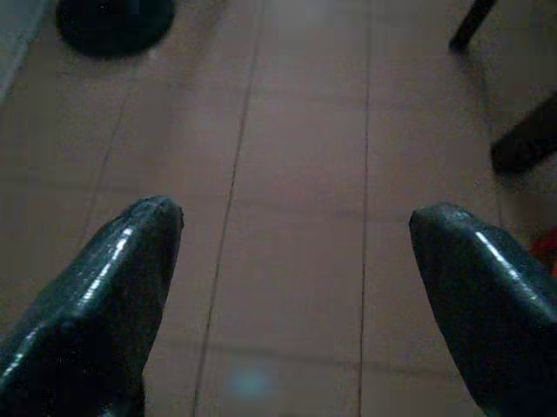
distance from the spot at pixel <84, 46> to the spot at pixel <285, 186>? In cm, please. Leave out the unit. 63
closest to cam between the spot at pixel <203, 149> and the spot at pixel <140, 351>? spot at pixel <140, 351>
What's the distance between the spot at pixel <285, 90> and the spot at pixel <349, 299>? In cm, please. Leave out the unit. 51
Is the spot at pixel <84, 46> in excess of 60 centimetres from the lens? Write 1 for yes and 0 for no. 1
Which is farther from the spot the photo was taken from, the spot at pixel <285, 90> or the spot at pixel <116, 251>? spot at pixel <285, 90>
What depth would a depth sensor at the camera report for the spot at pixel <349, 299>? In cm, please. Leave out the unit. 72
